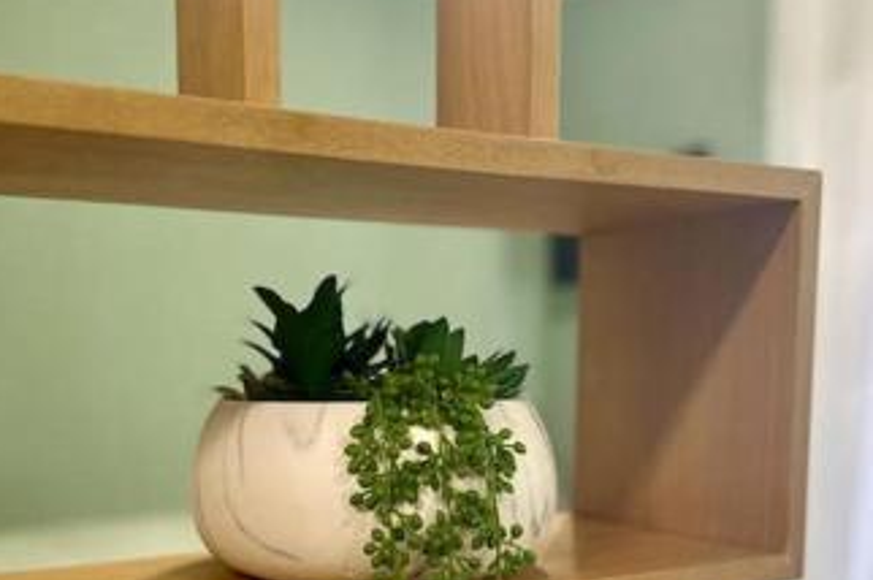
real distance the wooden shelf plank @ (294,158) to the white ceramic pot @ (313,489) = 6 in
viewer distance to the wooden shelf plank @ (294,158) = 28 in
